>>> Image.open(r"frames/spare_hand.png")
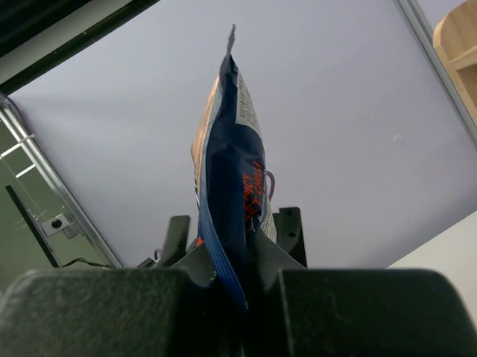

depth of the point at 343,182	80 cm
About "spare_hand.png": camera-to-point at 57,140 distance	78 cm
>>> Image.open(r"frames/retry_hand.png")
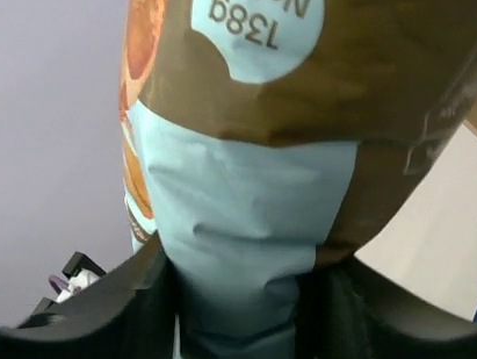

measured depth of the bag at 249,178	9 cm
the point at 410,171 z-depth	10 cm
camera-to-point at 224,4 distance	8 cm
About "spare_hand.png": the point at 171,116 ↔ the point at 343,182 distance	50 cm
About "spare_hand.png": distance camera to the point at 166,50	76 cm
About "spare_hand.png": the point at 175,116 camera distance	78 cm
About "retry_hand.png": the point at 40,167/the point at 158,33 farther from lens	the point at 40,167
